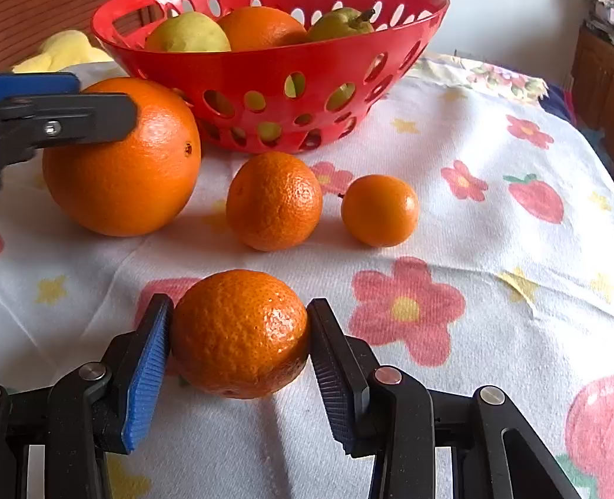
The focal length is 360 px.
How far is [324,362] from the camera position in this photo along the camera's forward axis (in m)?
0.10

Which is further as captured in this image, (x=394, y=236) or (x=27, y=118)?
(x=394, y=236)

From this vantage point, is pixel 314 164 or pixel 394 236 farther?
pixel 314 164

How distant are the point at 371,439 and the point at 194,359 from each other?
2.15 inches

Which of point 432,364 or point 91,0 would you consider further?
point 91,0

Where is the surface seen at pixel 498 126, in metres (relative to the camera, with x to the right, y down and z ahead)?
(0.173, -0.099, 0.273)

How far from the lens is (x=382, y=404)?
0.257ft

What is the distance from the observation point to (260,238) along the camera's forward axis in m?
0.16

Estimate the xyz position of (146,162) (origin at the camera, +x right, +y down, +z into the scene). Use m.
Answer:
(-0.064, -0.035, 0.133)

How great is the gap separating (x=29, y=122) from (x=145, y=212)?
73mm

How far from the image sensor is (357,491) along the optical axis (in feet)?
0.34

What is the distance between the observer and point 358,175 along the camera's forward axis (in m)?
0.22

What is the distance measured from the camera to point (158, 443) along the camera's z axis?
0.361 feet

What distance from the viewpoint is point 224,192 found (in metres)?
0.20

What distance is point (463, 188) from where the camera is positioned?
0.21 meters

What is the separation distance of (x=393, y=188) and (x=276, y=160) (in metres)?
0.06

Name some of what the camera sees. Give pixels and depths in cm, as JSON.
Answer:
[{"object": "large orange", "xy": [125, 167], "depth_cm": 12.9}, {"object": "red basket", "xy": [272, 67], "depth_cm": 14.0}, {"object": "mandarin", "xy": [240, 331], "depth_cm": 9.8}, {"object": "yellow plush toy", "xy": [60, 49], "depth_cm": 52.2}]

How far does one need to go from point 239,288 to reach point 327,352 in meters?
0.03
